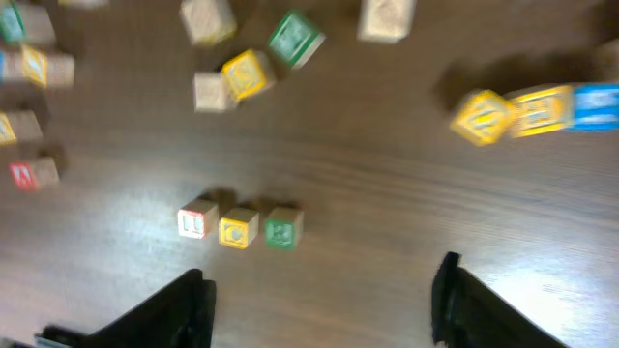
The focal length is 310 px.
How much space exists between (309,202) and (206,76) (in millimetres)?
156

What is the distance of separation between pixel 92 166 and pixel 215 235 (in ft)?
0.58

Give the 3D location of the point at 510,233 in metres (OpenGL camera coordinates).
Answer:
(0.187, -0.055, -0.286)

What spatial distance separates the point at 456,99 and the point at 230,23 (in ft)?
0.68

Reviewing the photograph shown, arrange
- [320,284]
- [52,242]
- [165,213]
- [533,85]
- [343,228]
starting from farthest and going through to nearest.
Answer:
[52,242], [165,213], [320,284], [343,228], [533,85]

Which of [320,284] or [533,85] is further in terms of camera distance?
[320,284]

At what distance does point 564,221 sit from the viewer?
27.1 centimetres

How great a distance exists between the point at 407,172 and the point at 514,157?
0.288 ft

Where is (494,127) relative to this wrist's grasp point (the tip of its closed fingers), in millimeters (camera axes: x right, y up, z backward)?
(142, 69, -140)

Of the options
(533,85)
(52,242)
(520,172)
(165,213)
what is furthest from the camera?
(52,242)

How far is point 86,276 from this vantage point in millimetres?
448

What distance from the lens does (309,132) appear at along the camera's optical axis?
30.3cm

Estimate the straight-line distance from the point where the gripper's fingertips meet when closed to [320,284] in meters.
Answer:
0.27

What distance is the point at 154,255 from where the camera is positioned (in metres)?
0.40

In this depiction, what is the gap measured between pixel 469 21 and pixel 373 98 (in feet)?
0.30

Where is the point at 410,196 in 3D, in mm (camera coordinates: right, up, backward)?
(99, -22, -298)

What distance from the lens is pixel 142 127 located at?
0.35 metres

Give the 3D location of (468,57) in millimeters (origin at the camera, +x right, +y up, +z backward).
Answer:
(131, 94, -252)

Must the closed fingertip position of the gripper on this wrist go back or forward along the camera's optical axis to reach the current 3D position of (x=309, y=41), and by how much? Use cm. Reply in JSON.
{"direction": "forward", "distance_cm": 15.4}

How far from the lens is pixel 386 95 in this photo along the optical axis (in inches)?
10.87

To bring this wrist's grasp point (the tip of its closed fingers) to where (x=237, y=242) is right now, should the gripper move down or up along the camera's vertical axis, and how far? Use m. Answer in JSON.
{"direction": "down", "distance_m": 0.037}

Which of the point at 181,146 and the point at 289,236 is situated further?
the point at 181,146

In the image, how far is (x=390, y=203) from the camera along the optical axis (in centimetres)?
30.5

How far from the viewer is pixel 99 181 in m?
0.39

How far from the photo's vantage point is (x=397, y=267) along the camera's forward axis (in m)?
0.32

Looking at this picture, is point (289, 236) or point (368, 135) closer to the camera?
point (368, 135)

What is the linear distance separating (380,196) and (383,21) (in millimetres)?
155
